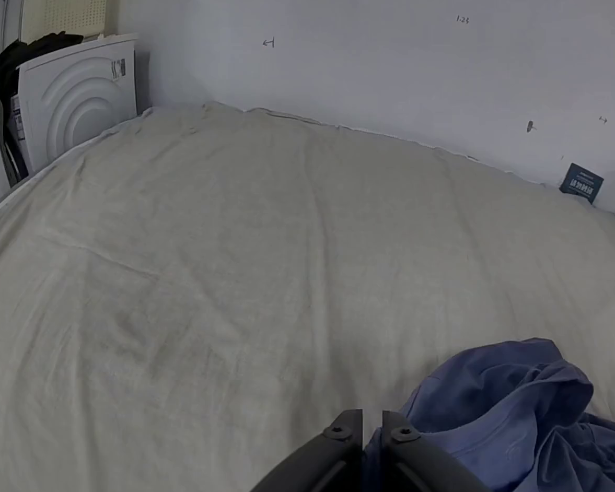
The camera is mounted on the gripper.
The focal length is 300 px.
Camera distance of pixel (503, 254) (centimeters)? Answer in JSON. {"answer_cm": 41.6}
Camera distance of pixel (572, 247) (centimeters)? Answer in JSON. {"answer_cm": 45.9}
Camera distance of pixel (302, 39) (centimeters)? Answer in JSON. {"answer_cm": 91.4}
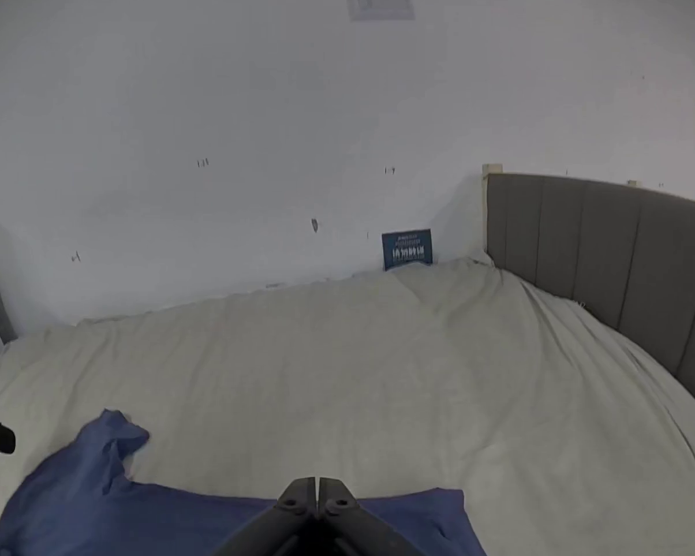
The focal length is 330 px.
Camera distance of pixel (404, 280) (centimeters)? Answer in JSON. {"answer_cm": 95.6}
Camera distance of pixel (196, 258) (centimeters)? Answer in JSON. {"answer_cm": 108.5}
Camera distance of pixel (490, 384) (centimeters)? Answer in JSON. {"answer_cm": 44.2}
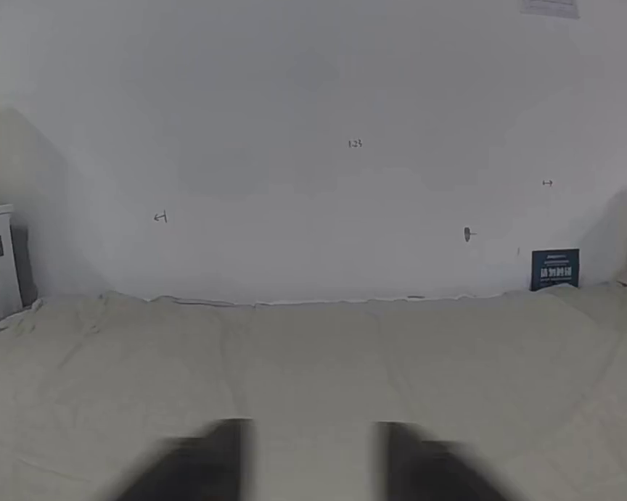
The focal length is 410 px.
Camera distance of pixel (122, 315) (centimeters)? Answer in JSON. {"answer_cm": 106.5}
Camera distance of pixel (190, 33) (centimeters)? Answer in JSON. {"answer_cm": 118.2}
Camera distance of pixel (526, 422) (centimeters)? Answer in JSON. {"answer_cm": 51.3}
